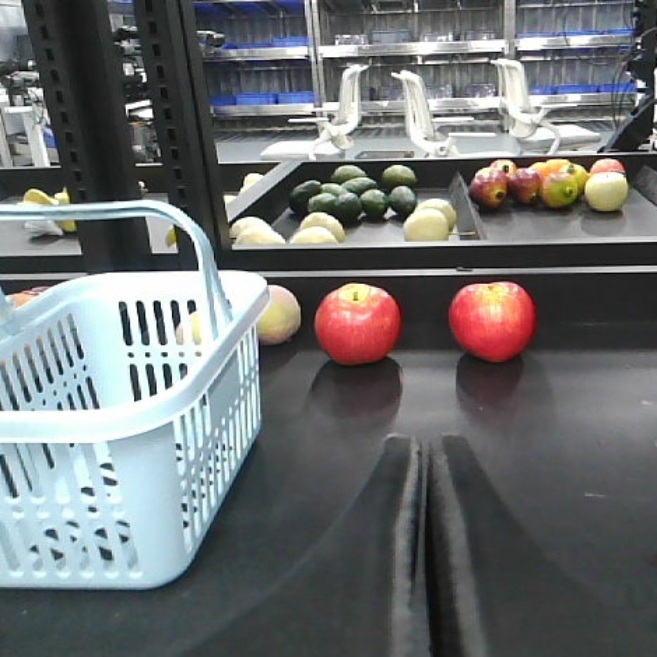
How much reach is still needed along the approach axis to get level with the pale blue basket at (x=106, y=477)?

272 millimeters

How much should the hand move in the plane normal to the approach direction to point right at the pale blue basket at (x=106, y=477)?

194 millimeters left; 180 millimeters down

